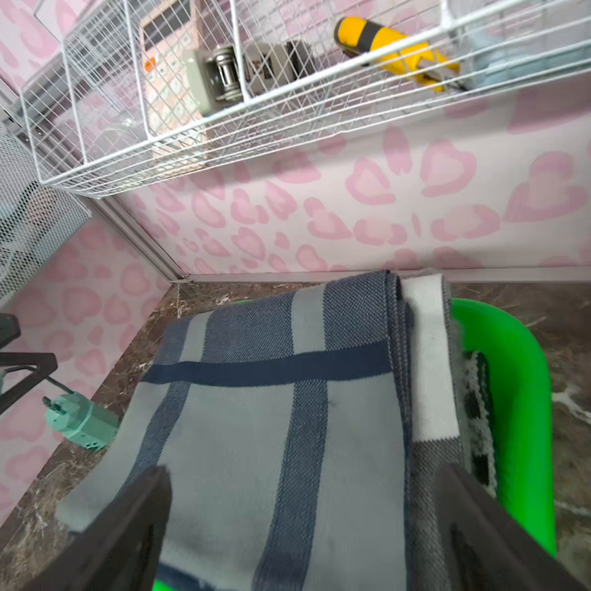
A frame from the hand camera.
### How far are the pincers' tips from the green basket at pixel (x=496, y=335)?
Something like 8.8 in.

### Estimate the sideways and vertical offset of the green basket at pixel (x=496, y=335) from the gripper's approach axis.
The gripper should go 6.0 in right and 2.0 in down.

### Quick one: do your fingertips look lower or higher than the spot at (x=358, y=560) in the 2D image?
The fingertips are higher in the 2D image.

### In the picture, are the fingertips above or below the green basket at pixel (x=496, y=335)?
The fingertips appear below the green basket at pixel (x=496, y=335) in the picture.

